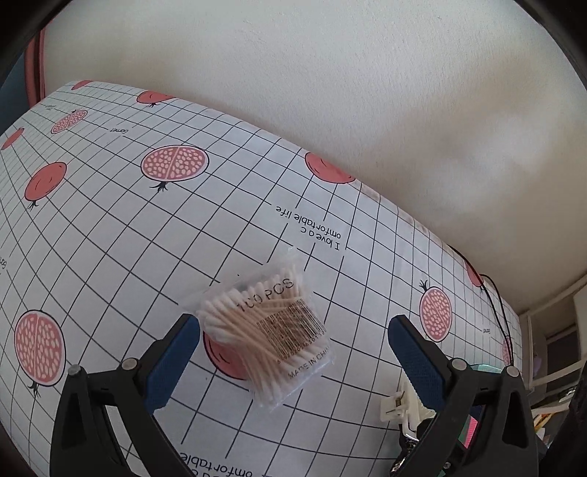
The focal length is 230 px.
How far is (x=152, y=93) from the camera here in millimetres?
243

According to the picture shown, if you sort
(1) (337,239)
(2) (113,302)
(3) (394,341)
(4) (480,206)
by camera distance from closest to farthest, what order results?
(3) (394,341) → (2) (113,302) → (1) (337,239) → (4) (480,206)

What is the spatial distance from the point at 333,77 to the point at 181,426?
391mm

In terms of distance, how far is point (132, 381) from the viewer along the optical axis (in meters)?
0.051

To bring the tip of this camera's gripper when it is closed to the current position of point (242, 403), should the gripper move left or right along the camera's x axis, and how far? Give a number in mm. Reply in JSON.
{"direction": "left", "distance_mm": 30}

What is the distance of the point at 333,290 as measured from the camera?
182mm

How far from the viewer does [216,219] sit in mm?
179

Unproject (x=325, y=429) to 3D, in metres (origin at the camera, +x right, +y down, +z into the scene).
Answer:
(0.025, 0.126, 0.124)

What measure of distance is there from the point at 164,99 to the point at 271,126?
0.178m

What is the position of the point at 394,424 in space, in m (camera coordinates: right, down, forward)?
(0.089, 0.147, 0.136)

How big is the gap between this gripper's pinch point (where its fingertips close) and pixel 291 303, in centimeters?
0.5

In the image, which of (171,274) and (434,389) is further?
(171,274)

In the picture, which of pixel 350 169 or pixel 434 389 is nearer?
pixel 434 389

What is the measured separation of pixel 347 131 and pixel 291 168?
126 millimetres

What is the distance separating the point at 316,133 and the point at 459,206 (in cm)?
26.2

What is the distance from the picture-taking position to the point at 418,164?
27.9 cm

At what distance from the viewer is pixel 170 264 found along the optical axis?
14.9cm

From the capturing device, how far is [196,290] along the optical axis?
0.147 metres

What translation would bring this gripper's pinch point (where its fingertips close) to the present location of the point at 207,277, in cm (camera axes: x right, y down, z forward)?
(-6.0, -1.6, 2.3)

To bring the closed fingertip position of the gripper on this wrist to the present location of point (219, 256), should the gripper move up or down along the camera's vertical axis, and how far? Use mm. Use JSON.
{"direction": "up", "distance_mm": 32}

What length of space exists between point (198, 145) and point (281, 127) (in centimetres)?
15.3

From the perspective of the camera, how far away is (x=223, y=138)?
23.2 cm

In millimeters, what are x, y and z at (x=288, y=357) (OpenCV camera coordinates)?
(-1, 57, 113)

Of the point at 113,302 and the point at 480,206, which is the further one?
the point at 480,206

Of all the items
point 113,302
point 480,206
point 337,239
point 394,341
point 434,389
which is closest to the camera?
point 434,389

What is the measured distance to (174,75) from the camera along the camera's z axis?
276 millimetres

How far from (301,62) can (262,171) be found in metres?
0.181
